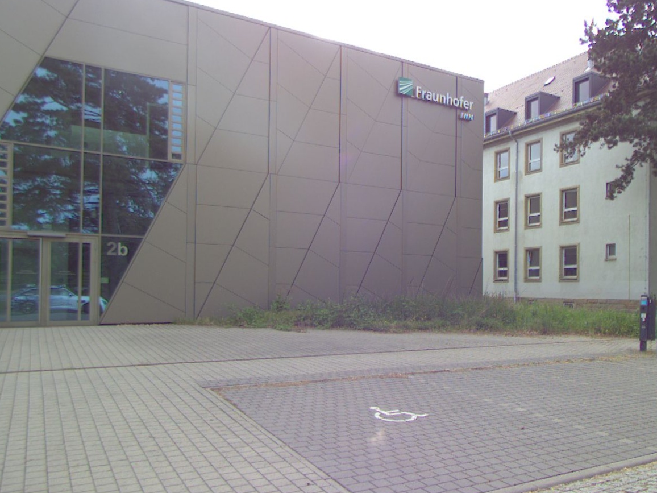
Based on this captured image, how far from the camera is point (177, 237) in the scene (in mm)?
18116

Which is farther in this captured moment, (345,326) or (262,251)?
(262,251)

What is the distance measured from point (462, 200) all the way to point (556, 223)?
553 inches

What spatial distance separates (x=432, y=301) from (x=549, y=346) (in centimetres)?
629

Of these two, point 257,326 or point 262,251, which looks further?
point 262,251

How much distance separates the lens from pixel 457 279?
76.0ft

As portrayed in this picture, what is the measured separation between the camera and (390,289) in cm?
2168

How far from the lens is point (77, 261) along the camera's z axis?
55.4ft

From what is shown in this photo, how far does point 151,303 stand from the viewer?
17659mm

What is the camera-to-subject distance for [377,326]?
660 inches

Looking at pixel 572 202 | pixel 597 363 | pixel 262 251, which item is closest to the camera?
pixel 597 363

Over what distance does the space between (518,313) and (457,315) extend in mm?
2457

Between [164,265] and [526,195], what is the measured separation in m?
27.7

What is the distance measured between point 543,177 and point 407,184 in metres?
17.4

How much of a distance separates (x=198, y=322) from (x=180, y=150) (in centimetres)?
532

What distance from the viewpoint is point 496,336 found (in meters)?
15.2

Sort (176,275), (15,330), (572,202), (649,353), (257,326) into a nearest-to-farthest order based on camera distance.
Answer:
(649,353), (15,330), (257,326), (176,275), (572,202)

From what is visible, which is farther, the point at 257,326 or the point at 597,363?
the point at 257,326

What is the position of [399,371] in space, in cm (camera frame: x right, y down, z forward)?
(125, 210, 961)

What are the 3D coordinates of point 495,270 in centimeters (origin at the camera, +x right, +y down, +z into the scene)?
(1209, 168, 3966)

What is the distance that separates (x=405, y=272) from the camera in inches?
863

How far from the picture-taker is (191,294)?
719 inches

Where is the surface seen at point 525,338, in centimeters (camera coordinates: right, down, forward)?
(546, 243, 1498)
